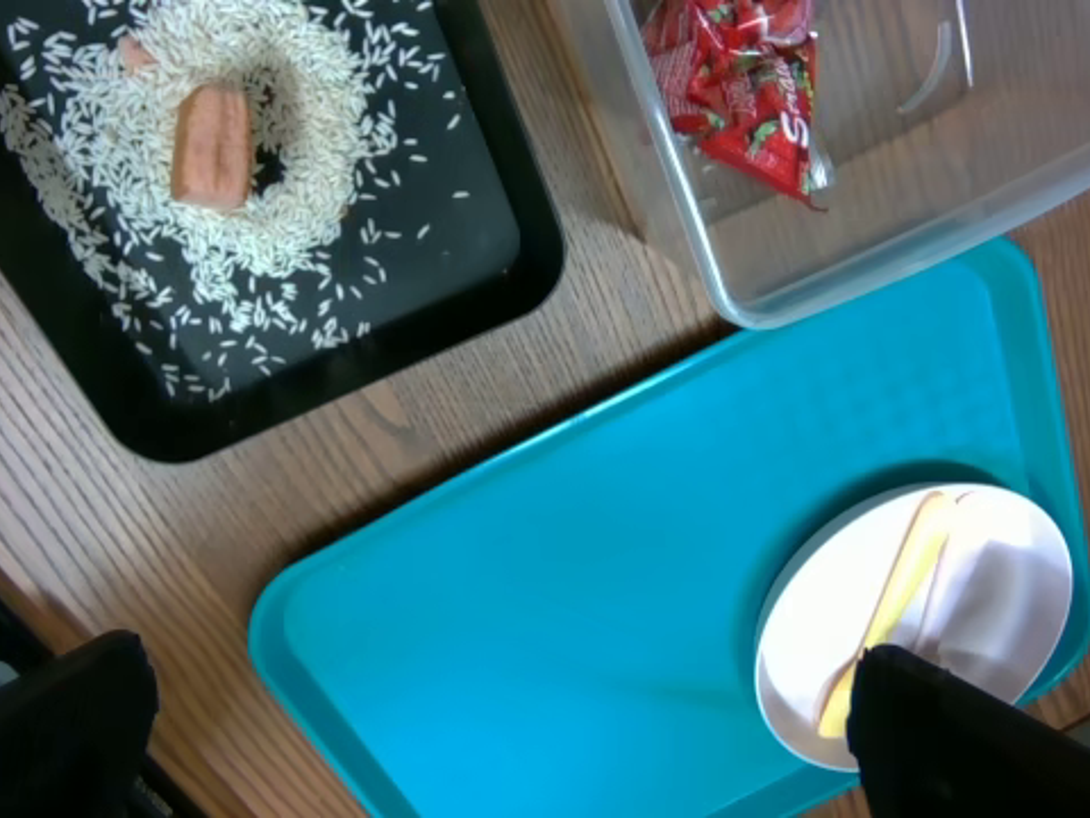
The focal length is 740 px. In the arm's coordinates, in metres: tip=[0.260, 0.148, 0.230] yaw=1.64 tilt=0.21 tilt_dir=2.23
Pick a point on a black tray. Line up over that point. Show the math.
Black tray: at (448, 298)
Going straight down, the gripper lands at: (408, 307)
Gap right in the picture ≈ 0.017 m
Gap up in the picture ≈ 0.003 m
Picture right, in the arm's axes = (cos(yaw), sin(yaw)) = (cos(1.64), sin(1.64)) = (-0.069, 0.998)
Picture up, in the arm's axes = (-sin(yaw), cos(yaw)) = (-0.998, -0.069)
Move = gap right · picture right + gap up · picture up = 0.017 · (-0.069, 0.998) + 0.003 · (-0.998, -0.069) = (-0.004, 0.017) m
Goal = tip + move = (0.260, 0.148) + (-0.004, 0.017) = (0.256, 0.165) m
Distance to move = √((-0.004)² + 0.017²) = 0.017 m
Lined up to begin with (within 0.02 m)? 0.017 < 0.02, so yes
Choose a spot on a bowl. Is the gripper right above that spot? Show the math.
Bowl: at (984, 621)
Going straight down, the gripper lands at: (408, 307)
Gap right in the picture ≈ 0.325 m
Gap up in the picture ≈ -0.190 m
Picture right, in the arm's axes = (cos(yaw), sin(yaw)) = (cos(1.64), sin(1.64)) = (-0.069, 0.998)
Picture up, in the arm's axes = (-sin(yaw), cos(yaw)) = (-0.998, -0.069)
Move = gap right · picture right + gap up · picture up = 0.325 · (-0.069, 0.998) + (-0.190) · (-0.998, -0.069) = (0.167, 0.337) m
Goal = tip + move = (0.260, 0.148) + (0.167, 0.337) = (0.427, 0.485) m
Distance to move = √(0.167² + 0.337²) = 0.376 m
Lined up (within 0.02 m)? 0.376 ≥ 0.02, so no
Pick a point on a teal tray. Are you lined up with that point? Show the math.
Teal tray: at (505, 646)
Going straight down, the gripper lands at: (408, 307)
Gap right in the picture ≈ 0.044 m
Gap up in the picture ≈ -0.179 m
Picture right, in the arm's axes = (cos(yaw), sin(yaw)) = (cos(1.64), sin(1.64)) = (-0.069, 0.998)
Picture up, in the arm's axes = (-sin(yaw), cos(yaw)) = (-0.998, -0.069)
Move = gap right · picture right + gap up · picture up = 0.044 · (-0.069, 0.998) + (-0.179) · (-0.998, -0.069) = (0.176, 0.056) m
Goal = tip + move = (0.260, 0.148) + (0.176, 0.056) = (0.436, 0.204) m
Distance to move = √(0.176² + 0.056²) = 0.185 m
Lined up (within 0.02 m)? 0.185 ≥ 0.02, so no
